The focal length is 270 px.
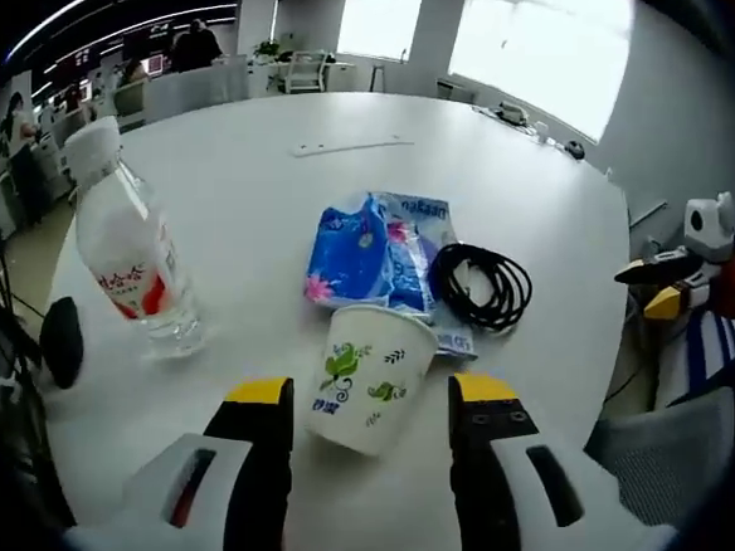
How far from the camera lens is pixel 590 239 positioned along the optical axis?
0.403 m

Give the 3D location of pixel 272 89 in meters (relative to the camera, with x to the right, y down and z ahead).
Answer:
(-1.190, -2.268, 2.539)

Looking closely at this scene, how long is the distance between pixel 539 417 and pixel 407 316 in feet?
0.534

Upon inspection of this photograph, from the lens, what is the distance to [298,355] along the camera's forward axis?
190mm

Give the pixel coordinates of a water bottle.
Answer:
(129, 243)

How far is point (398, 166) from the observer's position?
436 millimetres

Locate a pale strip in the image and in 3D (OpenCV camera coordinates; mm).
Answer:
(353, 146), at (-29, -248, 470)

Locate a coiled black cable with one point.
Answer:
(482, 287)

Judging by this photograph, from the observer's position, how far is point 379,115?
2.238 ft

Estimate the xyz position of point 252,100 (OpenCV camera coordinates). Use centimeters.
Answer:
(-41.2, -61.3, 72.4)

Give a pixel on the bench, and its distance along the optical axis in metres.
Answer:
(276, 201), 0.315 metres

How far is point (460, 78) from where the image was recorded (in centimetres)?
210.0

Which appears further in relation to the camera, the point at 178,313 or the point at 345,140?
the point at 345,140

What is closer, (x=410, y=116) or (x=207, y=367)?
(x=207, y=367)

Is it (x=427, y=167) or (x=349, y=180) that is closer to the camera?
(x=349, y=180)

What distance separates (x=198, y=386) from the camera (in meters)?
0.155

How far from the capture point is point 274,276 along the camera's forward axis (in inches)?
9.31

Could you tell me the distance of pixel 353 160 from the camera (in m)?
0.426

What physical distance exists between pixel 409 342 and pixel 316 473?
107 mm

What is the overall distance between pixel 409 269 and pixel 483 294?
8.7 centimetres

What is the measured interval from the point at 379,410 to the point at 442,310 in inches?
4.97

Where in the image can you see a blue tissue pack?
(383, 253)
